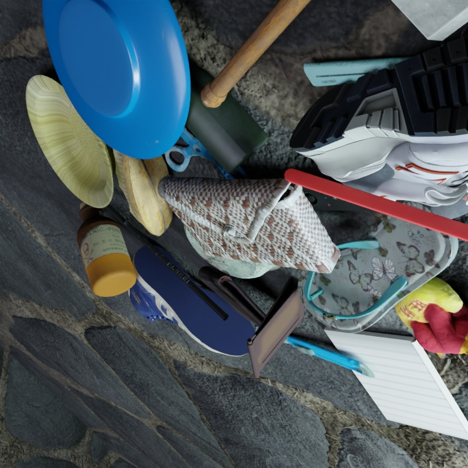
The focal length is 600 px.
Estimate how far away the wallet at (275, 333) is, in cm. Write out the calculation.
Edge pixels: (294, 278), (255, 377)
True size ~ 14.0 cm
Size in pixels = sqrt((294 - 255)**2 + (377 - 278)**2) = 106 px
Distance = focal length * true size / size in pixels = 600 * 14.0 / 106 = 79.2 cm
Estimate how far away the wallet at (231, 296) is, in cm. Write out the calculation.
Edge pixels: (201, 267), (264, 319)
True size ~ 11.8 cm
Size in pixels = sqrt((264 - 201)**2 + (319 - 267)**2) = 82 px
Distance = focal length * true size / size in pixels = 600 * 11.8 / 82 = 86.3 cm
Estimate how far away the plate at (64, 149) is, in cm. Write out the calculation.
Edge pixels: (26, 87), (111, 201)
True size ~ 18.7 cm
Size in pixels = sqrt((111 - 26)**2 + (201 - 87)**2) = 142 px
Distance = focal length * true size / size in pixels = 600 * 18.7 / 142 = 79.0 cm
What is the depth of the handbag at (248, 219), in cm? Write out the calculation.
Edge pixels: (159, 183), (336, 262)
True size ~ 20.5 cm
Size in pixels = sqrt((336 - 159)**2 + (262 - 183)**2) = 194 px
Distance = focal length * true size / size in pixels = 600 * 20.5 / 194 = 63.4 cm
